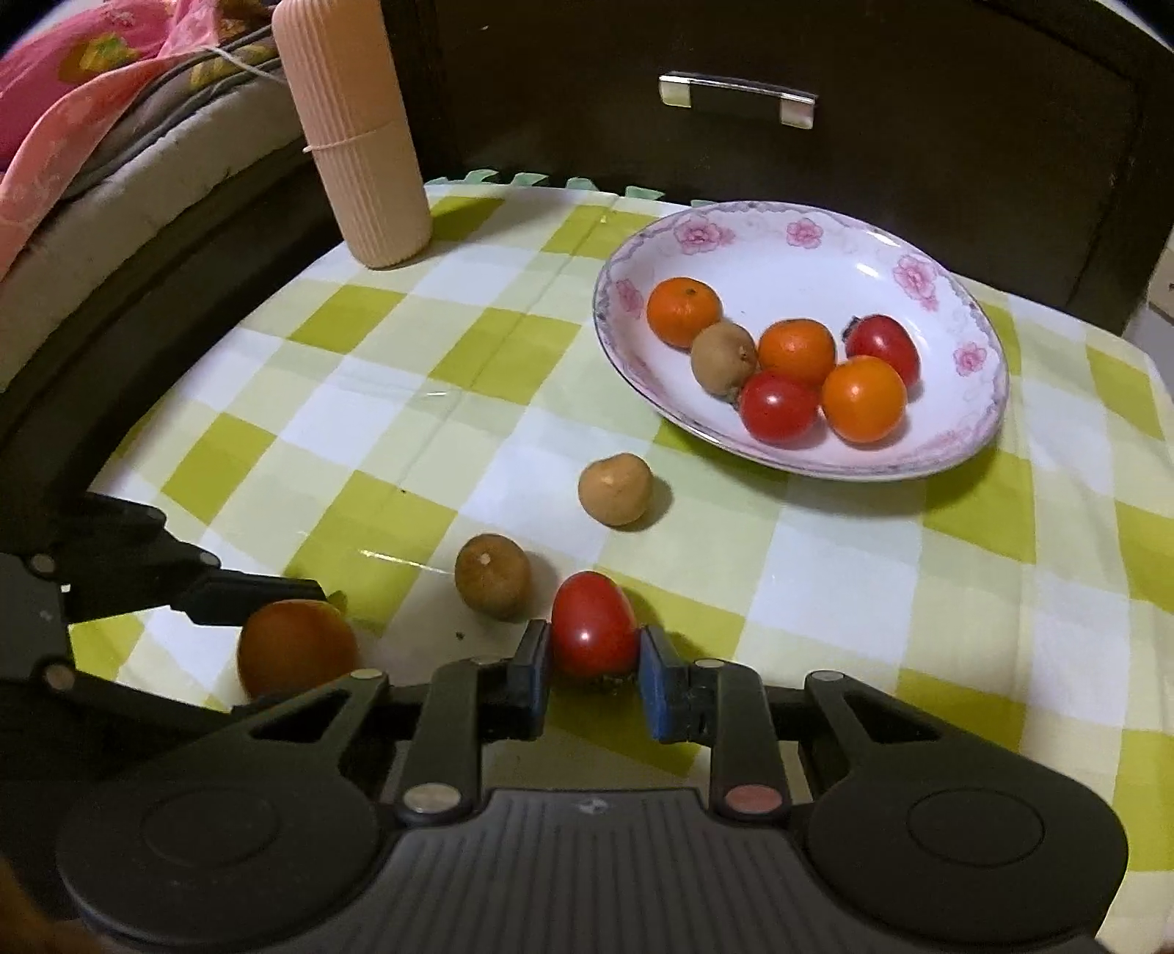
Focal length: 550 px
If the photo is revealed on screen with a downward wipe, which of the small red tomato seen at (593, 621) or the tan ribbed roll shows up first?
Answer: the tan ribbed roll
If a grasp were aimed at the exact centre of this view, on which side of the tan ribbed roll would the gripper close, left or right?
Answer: right
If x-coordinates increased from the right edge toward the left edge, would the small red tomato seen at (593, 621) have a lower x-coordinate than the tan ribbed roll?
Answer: yes
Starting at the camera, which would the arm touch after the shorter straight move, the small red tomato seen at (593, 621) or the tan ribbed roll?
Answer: the small red tomato
